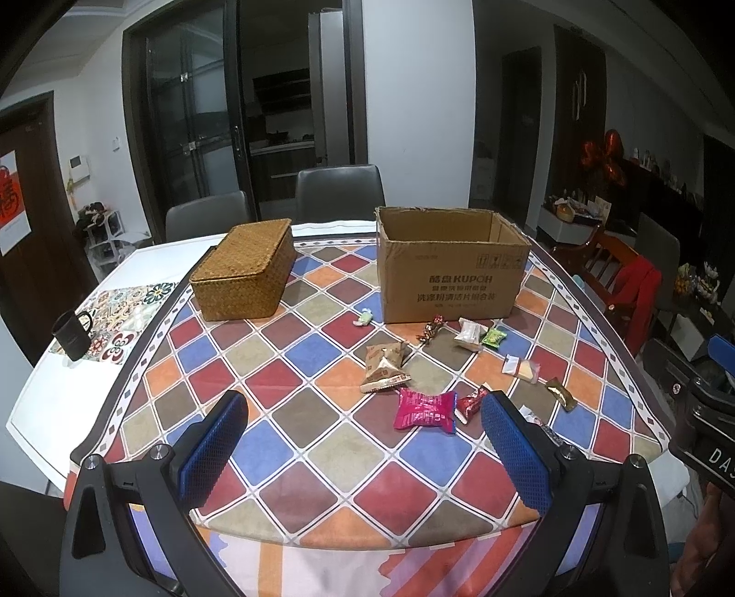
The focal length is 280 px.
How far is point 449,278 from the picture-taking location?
0.41m

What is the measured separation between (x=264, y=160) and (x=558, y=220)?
336.4cm

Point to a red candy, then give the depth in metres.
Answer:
[471,403], 0.322 metres

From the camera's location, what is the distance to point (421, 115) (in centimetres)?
120.8

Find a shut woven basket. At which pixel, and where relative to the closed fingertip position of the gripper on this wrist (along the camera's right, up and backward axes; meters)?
(245, 275), offset (-0.195, 0.096, -0.308)

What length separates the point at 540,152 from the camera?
2044 mm

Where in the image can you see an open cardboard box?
(453, 271)

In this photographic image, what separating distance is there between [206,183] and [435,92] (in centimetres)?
150.1

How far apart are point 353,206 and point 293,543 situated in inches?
46.40

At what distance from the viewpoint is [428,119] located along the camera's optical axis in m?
1.22

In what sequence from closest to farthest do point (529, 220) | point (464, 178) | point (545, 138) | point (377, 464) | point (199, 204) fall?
point (377, 464), point (199, 204), point (464, 178), point (545, 138), point (529, 220)

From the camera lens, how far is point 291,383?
380mm

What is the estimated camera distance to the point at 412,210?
483 millimetres

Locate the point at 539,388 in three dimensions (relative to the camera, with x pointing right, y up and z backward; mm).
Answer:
(257, -111, -346)

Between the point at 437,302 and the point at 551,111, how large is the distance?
2699mm

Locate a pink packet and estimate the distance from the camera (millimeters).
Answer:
(425, 409), 313 millimeters

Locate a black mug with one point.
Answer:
(73, 333)

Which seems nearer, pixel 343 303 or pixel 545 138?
pixel 343 303

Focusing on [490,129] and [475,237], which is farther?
[490,129]

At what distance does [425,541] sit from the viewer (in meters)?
0.21

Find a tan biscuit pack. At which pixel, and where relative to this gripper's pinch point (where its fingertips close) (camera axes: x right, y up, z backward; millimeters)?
(384, 367), offset (26, -36, -225)

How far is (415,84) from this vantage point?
3.580 feet

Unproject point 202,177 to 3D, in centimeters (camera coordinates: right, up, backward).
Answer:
(-105.2, 88.1, -147.5)
